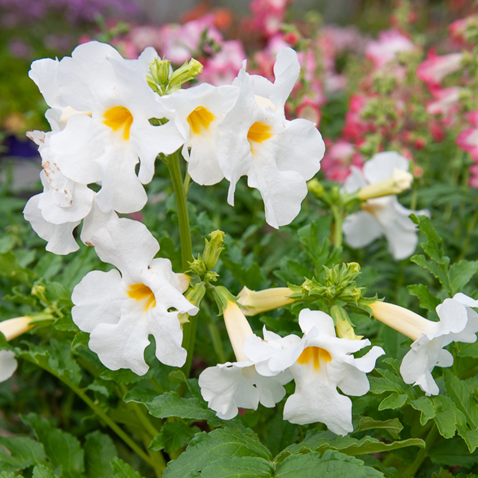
Q: How wide should I open the fingers to get around the white flower cluster at [112, 158]?
(A) 0.146m
(B) 0.227m
A: (A) 0.146m
Q: Before I do anything, I need to know how wide the pale yellow flower tube at [402, 320] is.
A: 0.011m
Q: Planning a pinch grasp: is the flower cluster head at [381, 204] narrower than the 0.04m finger gap?
(A) Yes
(B) No
A: (B) No
Q: I'm about to grab the white flower at [269, 141]. How wide is it?
(A) 0.045m
(B) 0.030m
A: (A) 0.045m
